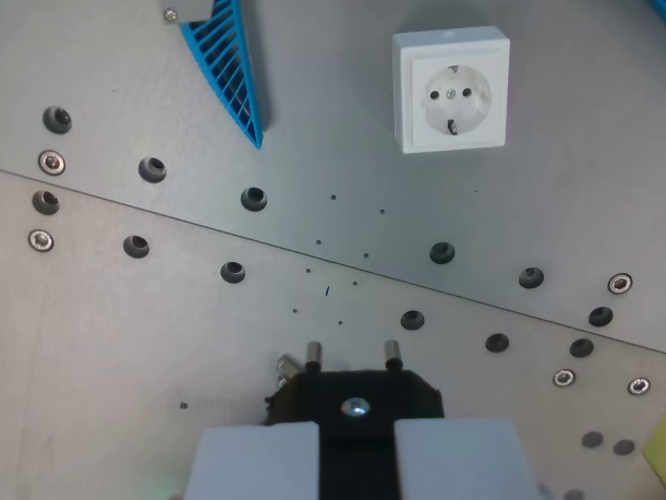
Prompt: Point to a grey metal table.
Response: (556, 210)

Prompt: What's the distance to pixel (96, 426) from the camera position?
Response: ~55.6 cm.

